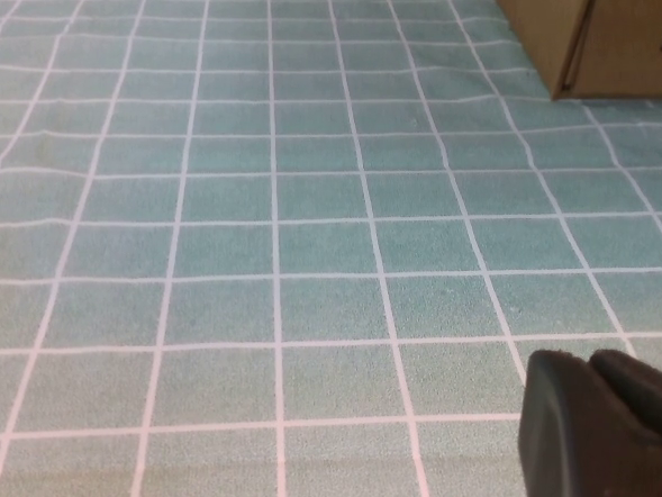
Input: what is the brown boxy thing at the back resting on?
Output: the checked cloth
Input: I'd like the distance from the camera to point (632,190).
Output: Around 361 mm.
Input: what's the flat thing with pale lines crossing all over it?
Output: a teal checked cloth or mat
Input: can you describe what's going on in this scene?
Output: a blue-green surface with a grid of pale pinkish lines fills most of the view, and it looks slightly wrinkled toward the back. part of a brown, box-like object shows in the top right corner, and dark gripper fingers poke in at the bottom right. the middle of the surface is empty.
Input: Quick one: point (438,362) nearer the lens than point (137,493)? Return a boolean.
Output: False
Input: From where this photo was taken, how far away is the green checked mat at pixel (246,262)?
Output: I'd estimate 307 mm.
